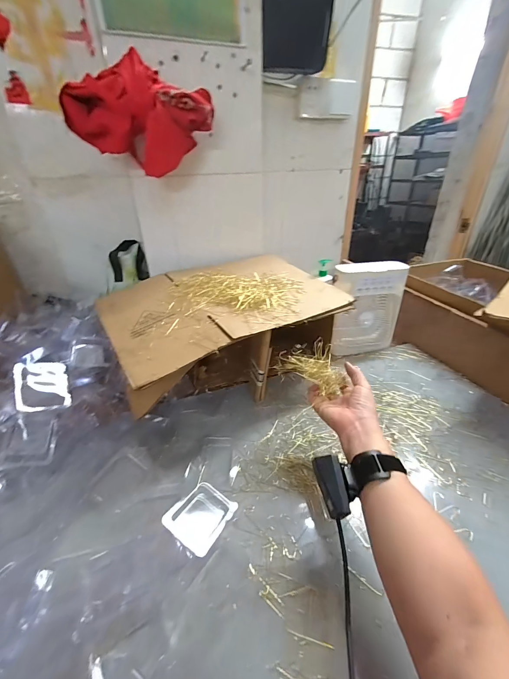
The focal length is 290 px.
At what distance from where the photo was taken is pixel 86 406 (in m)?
0.598

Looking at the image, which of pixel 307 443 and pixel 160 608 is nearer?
pixel 160 608

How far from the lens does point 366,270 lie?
761mm

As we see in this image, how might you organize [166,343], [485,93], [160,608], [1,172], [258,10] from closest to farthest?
[160,608] → [166,343] → [258,10] → [1,172] → [485,93]

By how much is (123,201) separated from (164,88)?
0.366 m

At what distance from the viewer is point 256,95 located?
0.713m

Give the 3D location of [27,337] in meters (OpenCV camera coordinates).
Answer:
(-0.481, -0.005, 0.620)

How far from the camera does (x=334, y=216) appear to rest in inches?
42.42

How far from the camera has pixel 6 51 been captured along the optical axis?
0.630 meters

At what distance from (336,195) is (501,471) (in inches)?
36.19

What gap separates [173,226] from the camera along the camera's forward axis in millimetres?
778

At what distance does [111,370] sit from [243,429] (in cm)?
32.0

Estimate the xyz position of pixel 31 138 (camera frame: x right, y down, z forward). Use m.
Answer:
(-0.542, -0.490, 0.715)

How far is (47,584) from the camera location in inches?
14.65

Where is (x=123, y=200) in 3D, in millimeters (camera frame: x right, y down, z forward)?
(-377, -401, 845)

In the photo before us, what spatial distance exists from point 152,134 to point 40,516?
2.273 feet

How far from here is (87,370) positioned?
617 millimetres

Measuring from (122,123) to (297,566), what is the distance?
821mm

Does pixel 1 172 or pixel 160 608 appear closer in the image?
pixel 160 608

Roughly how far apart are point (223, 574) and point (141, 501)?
17.3 centimetres

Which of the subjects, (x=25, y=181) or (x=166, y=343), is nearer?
(x=166, y=343)

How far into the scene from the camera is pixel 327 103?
85.8 centimetres

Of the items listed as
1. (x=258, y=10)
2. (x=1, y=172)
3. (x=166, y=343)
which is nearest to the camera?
(x=166, y=343)
